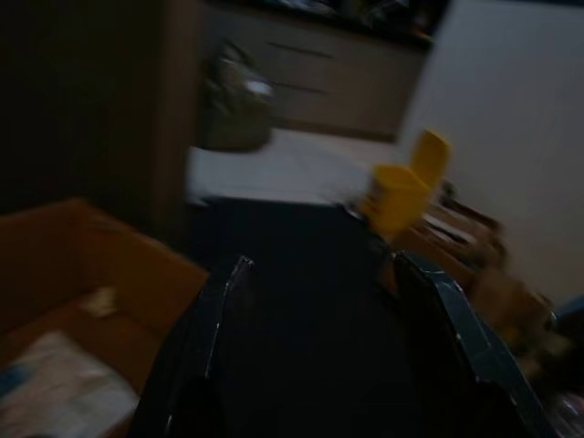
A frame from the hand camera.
Depth estimate for point (77, 370), please.
426 millimeters
Depth estimate for point (176, 36), please.
498 millimeters
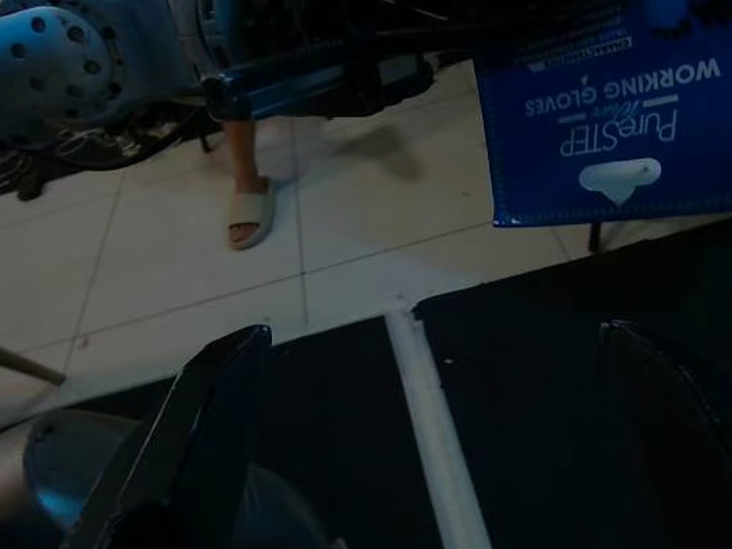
Depth estimate for the packet @ (646, 87), please.
158 millimeters
Depth estimate for point (50, 385), please.
1188 millimeters
